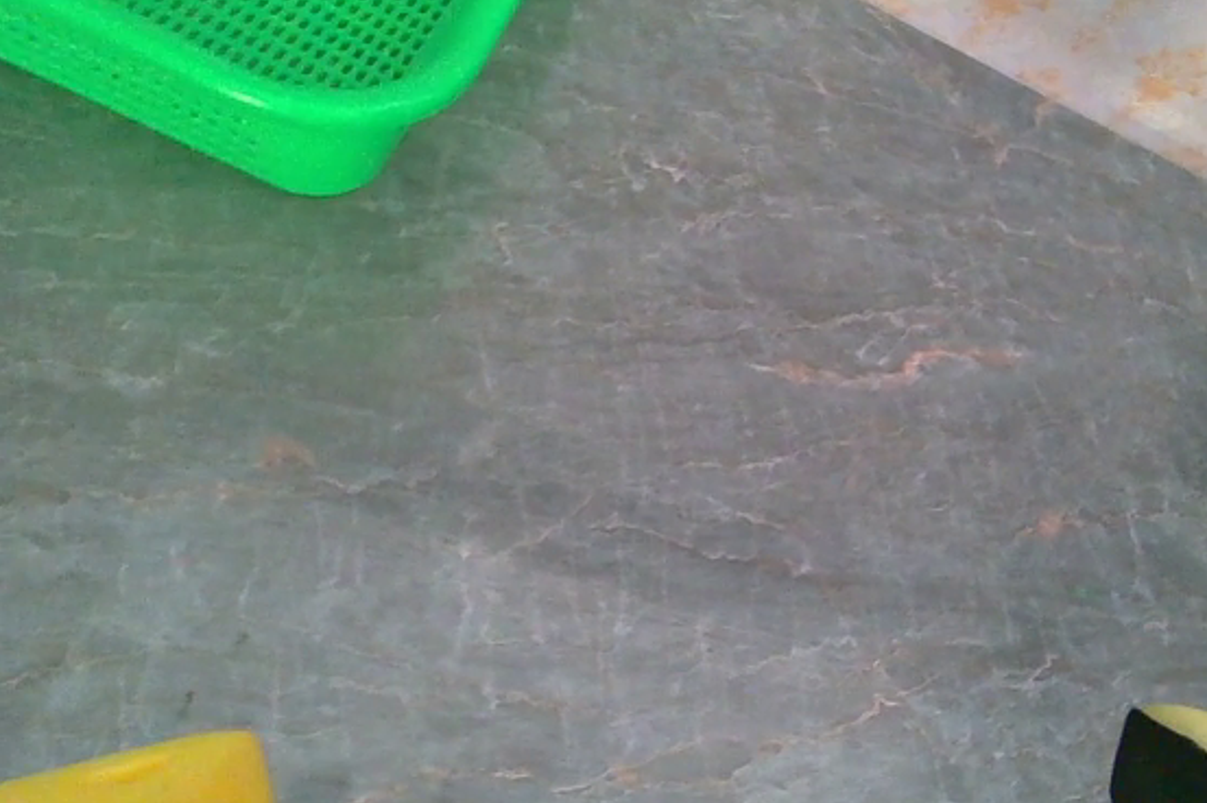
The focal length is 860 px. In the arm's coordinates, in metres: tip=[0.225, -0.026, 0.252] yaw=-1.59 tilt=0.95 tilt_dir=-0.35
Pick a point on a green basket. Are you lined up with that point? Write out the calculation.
Green basket: pixel (282, 40)
Spot straight below the gripper: (410, 801)
Error right in the picture ~ -0.096 m
Error up in the picture ~ 0.318 m
Picture right, in the arm's axes = (cos(yaw), sin(yaw)) = (cos(-1.59), sin(-1.59)) = (-0.019, -1.000)
Picture up, in the arm's axes = (-sin(yaw), cos(yaw)) = (1.000, -0.019)
Move = error right * picture right + error up * picture up = -0.096 * (-0.019, -1.000) + 0.318 * (1.000, -0.019) = (0.320, 0.090) m
Goal = tip + move = (0.225, -0.026) + (0.320, 0.090) = (0.545, 0.064) m
Length of the move = sqrt(0.320**2 + 0.090**2) = 0.332 m
Lined up (within 0.02 m)? 0.332 >= 0.02, so no
